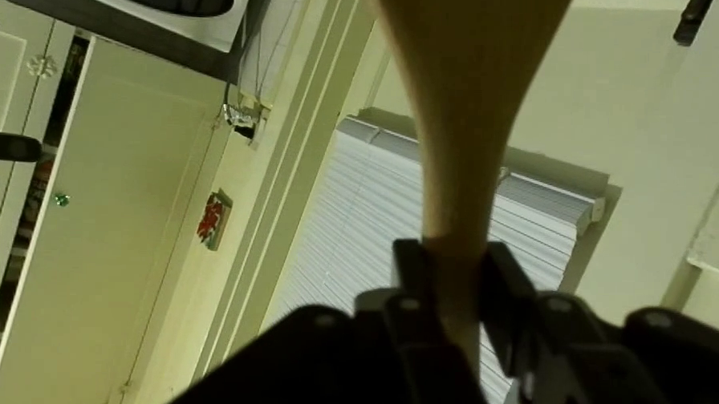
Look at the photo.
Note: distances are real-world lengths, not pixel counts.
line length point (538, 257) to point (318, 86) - 29.1 in
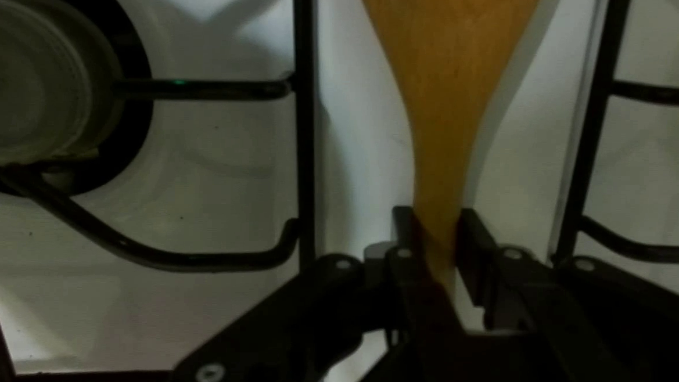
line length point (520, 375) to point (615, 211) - 5.8 in
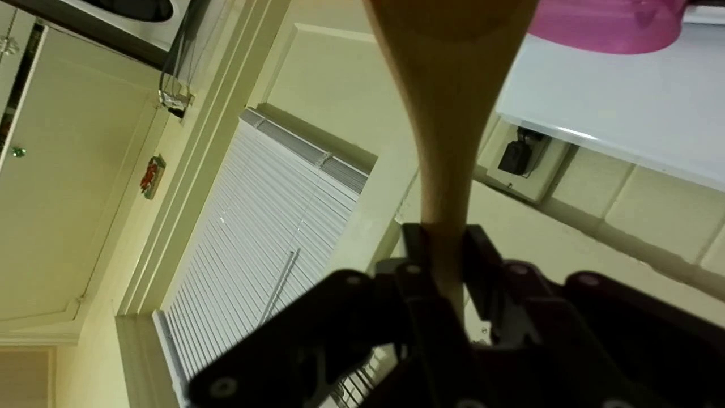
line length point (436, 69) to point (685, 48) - 11.9 in
